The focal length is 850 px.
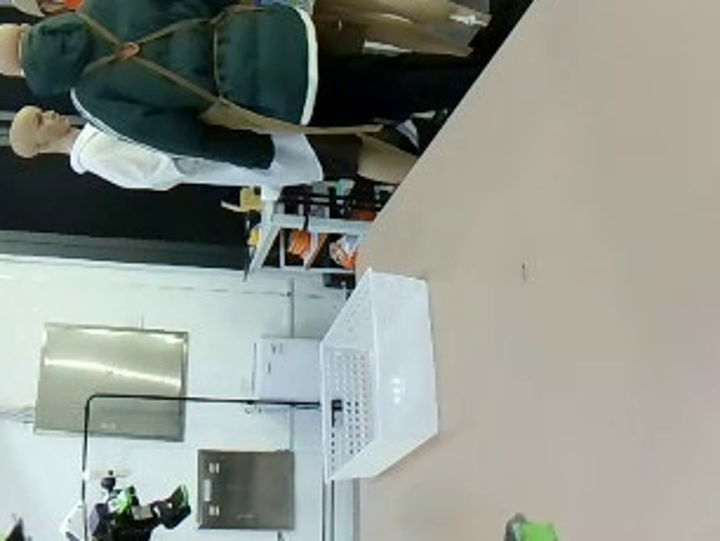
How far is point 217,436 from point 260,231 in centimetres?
128.6

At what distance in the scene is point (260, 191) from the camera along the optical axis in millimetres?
3447

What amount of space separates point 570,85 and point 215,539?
151.01 inches

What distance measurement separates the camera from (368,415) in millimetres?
1188

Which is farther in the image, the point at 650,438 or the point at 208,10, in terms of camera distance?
the point at 208,10

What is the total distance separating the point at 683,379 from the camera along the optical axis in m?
0.529

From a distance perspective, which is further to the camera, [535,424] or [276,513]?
[276,513]

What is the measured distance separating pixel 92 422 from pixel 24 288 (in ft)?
2.678

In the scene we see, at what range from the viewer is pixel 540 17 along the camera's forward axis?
0.759 metres

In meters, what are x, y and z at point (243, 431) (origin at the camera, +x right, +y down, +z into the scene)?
(-0.592, 0.830, 4.317)

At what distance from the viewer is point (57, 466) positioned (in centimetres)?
406.0

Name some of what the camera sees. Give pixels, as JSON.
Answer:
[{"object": "basket", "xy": [384, 377]}]

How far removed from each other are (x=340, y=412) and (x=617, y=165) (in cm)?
76.4

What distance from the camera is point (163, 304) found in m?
4.472

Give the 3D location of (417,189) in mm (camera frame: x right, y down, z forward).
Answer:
(75, -104, 1097)

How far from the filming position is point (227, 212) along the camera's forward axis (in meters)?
4.651

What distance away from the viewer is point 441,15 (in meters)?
2.610

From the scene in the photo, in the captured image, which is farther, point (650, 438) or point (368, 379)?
point (368, 379)
